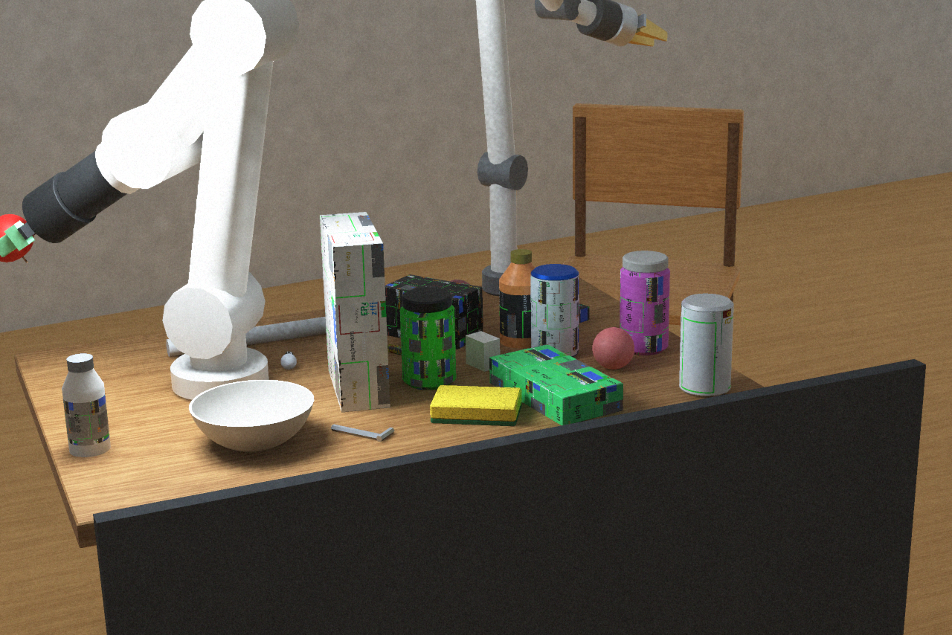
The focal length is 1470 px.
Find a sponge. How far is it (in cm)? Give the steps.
Pixel: (476, 405)
Edges: (431, 404), (520, 407)
Span in the image = sqrt((520 - 431)^2 + (407 - 404)^2) = 89 px
Actual span: about 11.2 cm
Depth = focal length * actual span / span in the image = 1470 * 11.2 / 89 = 185.0 cm
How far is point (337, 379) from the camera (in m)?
1.886
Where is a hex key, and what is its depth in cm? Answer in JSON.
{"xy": [363, 433], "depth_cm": 178.8}
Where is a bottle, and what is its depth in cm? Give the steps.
Pixel: (85, 408)
Edges: (79, 353), (91, 455)
Span in the image = sqrt((91 - 79)^2 + (455 - 353)^2) = 103 px
Actual span: about 12.4 cm
Depth = focal length * actual span / span in the image = 1470 * 12.4 / 103 = 177.0 cm
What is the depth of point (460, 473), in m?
1.434
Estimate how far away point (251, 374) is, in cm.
191.4
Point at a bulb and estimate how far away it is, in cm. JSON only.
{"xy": [288, 360], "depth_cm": 200.5}
